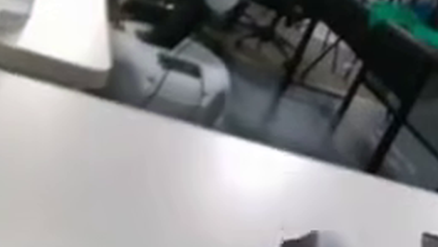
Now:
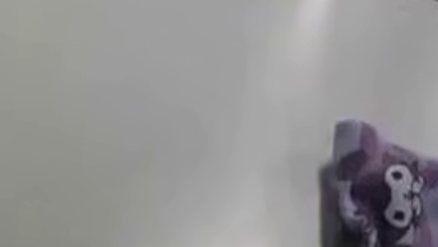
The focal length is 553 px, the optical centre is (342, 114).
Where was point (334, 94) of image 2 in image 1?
out of view
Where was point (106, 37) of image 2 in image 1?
out of view
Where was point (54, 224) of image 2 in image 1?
out of view
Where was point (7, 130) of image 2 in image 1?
out of view
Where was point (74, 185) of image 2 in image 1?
out of view
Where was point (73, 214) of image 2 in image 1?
out of view
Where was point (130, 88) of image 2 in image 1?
out of view
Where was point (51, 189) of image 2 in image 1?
out of view
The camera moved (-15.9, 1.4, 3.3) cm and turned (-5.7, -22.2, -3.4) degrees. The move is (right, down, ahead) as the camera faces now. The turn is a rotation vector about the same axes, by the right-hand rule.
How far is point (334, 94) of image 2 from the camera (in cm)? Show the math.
Same point in image 1: out of view, so can't triangulate
Depth: about 34.2 cm
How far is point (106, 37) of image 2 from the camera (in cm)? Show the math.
Same point in image 1: out of view, so can't triangulate
Depth: about 30.6 cm
